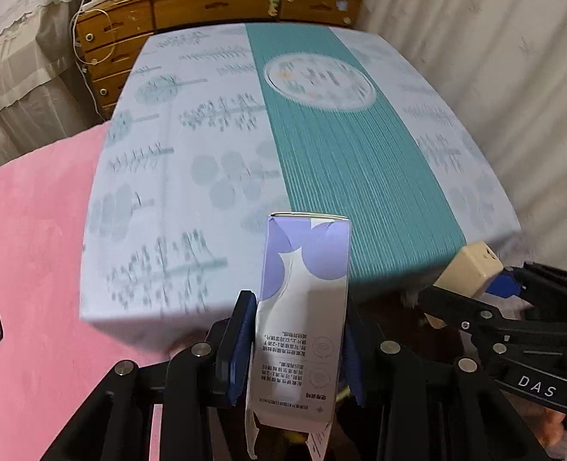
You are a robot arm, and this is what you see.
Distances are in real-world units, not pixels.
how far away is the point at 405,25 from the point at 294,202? 38.7 inches
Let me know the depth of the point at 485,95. 20.5 inches
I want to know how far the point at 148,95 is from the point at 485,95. 34.6 inches
